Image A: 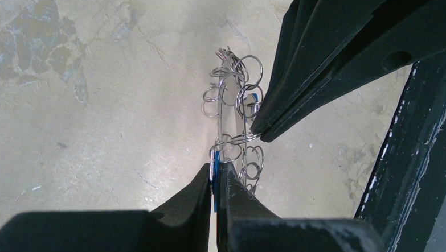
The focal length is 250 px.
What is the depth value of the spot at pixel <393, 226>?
Seen from the camera, the spot at pixel <393, 226> lies at a depth of 0.32 m.

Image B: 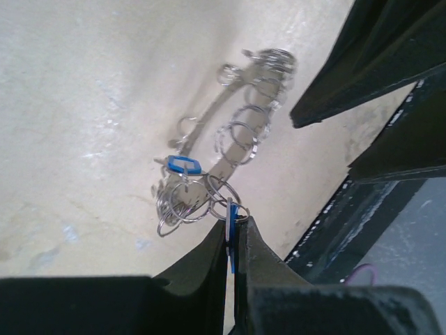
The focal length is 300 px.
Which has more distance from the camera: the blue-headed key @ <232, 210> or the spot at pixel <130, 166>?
Between the blue-headed key @ <232, 210> and the spot at pixel <130, 166>, the one that lies farther from the camera is the spot at pixel <130, 166>.

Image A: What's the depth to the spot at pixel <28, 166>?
The scene depth at the spot at pixel <28, 166> is 0.27 m.

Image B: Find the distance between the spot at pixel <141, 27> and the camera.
From the lens, the spot at pixel <141, 27> is about 0.25 m away.

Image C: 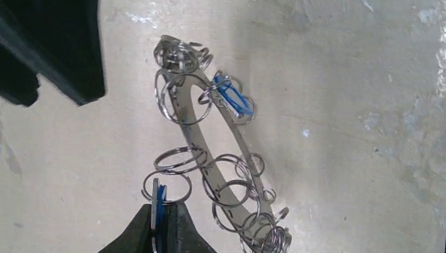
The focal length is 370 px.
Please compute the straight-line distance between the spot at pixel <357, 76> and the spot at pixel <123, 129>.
The segment joining the spot at pixel <357, 76> and the spot at pixel <123, 129> has a length of 0.19 m.

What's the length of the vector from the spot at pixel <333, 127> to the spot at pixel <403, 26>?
Straight-line distance, the spot at pixel <333, 127> to the spot at pixel <403, 26>: 0.08 m.

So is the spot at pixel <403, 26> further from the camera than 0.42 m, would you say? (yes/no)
No

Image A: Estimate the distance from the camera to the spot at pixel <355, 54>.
Relative to the camera, the spot at pixel <355, 54> sits at a depth of 0.09 m.

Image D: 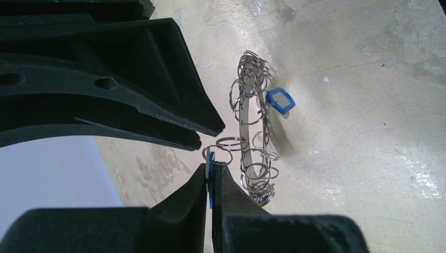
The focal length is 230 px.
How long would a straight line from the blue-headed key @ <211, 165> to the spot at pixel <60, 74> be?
The estimated distance from the spot at pixel <60, 74> to the blue-headed key @ <211, 165> is 0.08 m.

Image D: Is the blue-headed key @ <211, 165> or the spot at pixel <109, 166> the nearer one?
Comparing the blue-headed key @ <211, 165> with the spot at pixel <109, 166>, the nearer to the camera is the blue-headed key @ <211, 165>.

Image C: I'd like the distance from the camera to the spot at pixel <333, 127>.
The camera sees the spot at pixel <333, 127> at a depth of 0.28 m.

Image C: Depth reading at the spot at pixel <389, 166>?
The camera's distance to the spot at pixel <389, 166> comes out to 0.27 m.

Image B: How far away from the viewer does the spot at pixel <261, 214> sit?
From the lens, the spot at pixel <261, 214> is about 0.35 m away.

